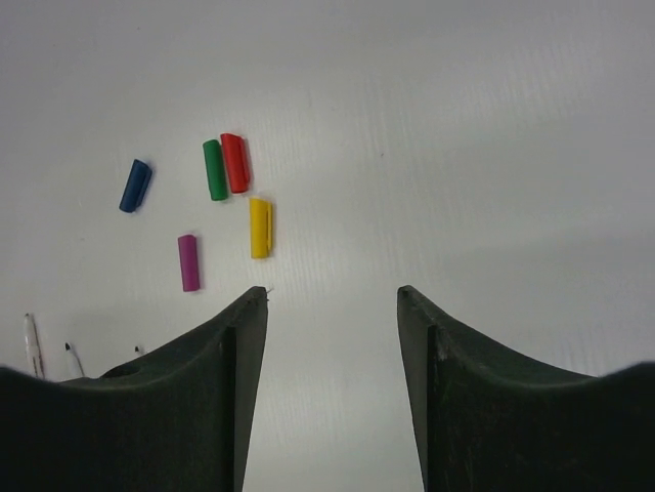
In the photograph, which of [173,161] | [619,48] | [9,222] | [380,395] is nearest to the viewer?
[619,48]

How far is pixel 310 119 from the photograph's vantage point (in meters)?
0.263

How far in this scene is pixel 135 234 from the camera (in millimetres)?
322

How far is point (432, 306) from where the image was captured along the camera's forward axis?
0.120 metres

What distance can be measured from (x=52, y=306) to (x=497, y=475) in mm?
410

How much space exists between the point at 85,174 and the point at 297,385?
0.254m

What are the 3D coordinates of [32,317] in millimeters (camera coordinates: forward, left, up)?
(373, 284, -62)

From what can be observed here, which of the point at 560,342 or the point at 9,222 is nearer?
the point at 560,342

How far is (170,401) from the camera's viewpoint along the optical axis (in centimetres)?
6.4

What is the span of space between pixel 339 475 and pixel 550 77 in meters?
0.270

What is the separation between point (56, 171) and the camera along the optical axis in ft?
1.161

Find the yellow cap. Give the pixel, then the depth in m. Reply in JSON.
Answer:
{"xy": [261, 229], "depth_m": 0.271}

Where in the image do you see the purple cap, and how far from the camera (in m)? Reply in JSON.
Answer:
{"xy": [189, 262], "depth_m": 0.295}

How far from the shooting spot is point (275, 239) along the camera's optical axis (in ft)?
0.905

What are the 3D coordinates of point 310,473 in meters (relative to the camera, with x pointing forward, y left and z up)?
(0.272, 0.016, -0.151)

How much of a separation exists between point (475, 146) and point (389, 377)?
5.79 inches

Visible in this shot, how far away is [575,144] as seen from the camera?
0.684 feet

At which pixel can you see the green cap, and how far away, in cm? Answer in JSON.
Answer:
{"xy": [213, 170], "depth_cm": 28.3}

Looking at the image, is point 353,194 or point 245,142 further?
point 245,142

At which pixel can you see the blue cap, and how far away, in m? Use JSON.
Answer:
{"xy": [134, 185], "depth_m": 0.310}

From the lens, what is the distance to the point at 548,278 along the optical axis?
216 millimetres
